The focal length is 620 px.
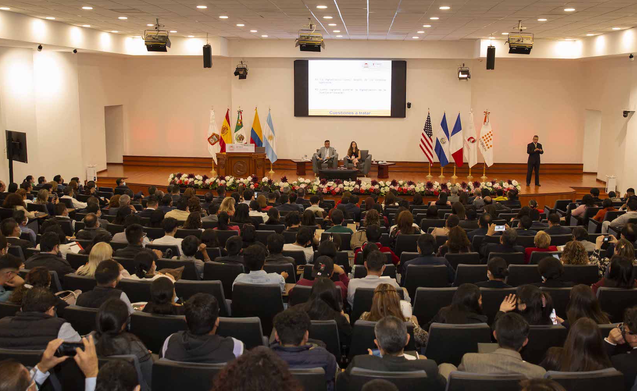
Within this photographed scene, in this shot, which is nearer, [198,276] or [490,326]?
[490,326]

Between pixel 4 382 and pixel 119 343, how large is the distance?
105 centimetres

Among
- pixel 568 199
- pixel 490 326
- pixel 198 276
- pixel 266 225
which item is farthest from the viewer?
pixel 568 199

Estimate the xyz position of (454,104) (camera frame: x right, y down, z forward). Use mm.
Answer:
(4327, -2887, 19563)

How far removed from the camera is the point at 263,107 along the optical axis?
20.1m

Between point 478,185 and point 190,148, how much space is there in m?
10.2

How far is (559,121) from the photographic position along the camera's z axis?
65.1 ft

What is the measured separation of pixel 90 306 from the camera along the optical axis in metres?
4.81

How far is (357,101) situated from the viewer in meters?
19.8

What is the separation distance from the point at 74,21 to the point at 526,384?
1461cm

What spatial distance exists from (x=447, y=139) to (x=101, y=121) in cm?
1067

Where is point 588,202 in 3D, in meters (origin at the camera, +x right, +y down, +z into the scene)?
(4.94, 0.13, 11.21)

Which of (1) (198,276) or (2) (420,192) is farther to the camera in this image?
(2) (420,192)

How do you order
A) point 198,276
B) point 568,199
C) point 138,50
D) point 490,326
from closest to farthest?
point 490,326 < point 198,276 < point 568,199 < point 138,50

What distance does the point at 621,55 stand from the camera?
1607 centimetres

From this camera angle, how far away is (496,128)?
1989cm

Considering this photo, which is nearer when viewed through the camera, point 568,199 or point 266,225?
point 266,225

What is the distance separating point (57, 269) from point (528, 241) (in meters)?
5.59

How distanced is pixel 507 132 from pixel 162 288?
1724cm

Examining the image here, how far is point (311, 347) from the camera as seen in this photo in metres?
3.71

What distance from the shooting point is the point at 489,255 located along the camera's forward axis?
7.08 metres

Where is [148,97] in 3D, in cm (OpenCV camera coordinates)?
(-575, -332, 2092)

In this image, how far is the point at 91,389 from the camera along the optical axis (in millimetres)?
3211
